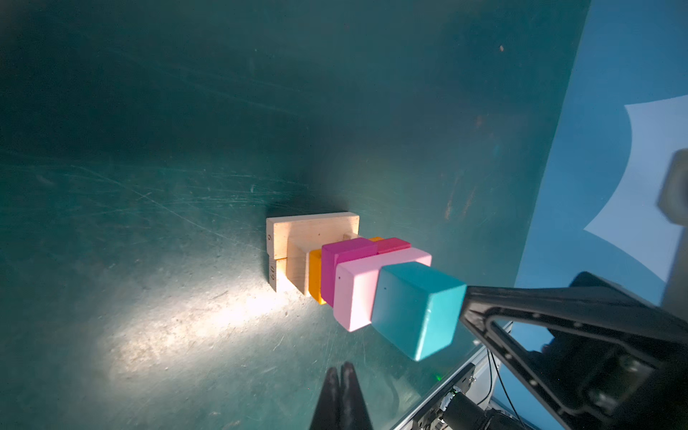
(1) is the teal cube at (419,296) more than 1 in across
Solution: yes
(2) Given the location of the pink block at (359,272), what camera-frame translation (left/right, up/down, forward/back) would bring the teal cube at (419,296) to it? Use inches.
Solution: left by 0.9, up by 0.3 and forward by 0.4
